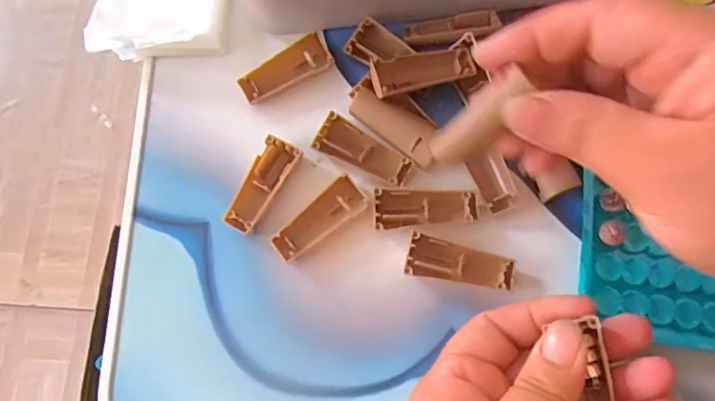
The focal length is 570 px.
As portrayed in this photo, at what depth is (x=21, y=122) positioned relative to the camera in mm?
895

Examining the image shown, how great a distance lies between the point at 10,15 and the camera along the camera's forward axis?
3.235ft

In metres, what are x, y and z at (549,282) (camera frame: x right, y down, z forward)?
(0.089, 0.038, 0.263)

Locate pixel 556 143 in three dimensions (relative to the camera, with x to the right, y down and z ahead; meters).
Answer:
(0.066, -0.019, 0.187)

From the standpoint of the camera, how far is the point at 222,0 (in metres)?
0.305

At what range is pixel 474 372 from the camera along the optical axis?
0.702ft

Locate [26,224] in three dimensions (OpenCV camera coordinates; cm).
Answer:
(-50.0, 3.7, 85.4)

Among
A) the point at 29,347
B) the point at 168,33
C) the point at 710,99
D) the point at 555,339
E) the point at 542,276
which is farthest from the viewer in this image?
the point at 29,347

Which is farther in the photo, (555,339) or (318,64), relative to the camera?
(318,64)

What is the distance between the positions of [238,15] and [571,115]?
0.667 feet

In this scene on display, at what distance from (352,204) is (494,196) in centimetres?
6.9

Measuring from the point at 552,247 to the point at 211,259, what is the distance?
0.164 m

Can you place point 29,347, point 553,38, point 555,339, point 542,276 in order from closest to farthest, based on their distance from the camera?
point 553,38 → point 555,339 → point 542,276 → point 29,347

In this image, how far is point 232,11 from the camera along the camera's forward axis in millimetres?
315

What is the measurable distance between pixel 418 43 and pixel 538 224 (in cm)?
11.0

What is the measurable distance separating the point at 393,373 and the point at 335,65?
16.1 centimetres

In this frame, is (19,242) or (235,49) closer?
(235,49)

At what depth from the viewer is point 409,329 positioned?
0.264 meters

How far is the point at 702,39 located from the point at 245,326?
0.694 feet

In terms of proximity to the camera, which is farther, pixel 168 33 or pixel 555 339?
pixel 168 33

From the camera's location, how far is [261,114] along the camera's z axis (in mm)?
303

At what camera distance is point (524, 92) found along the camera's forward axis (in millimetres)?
188

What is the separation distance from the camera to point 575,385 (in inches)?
7.88
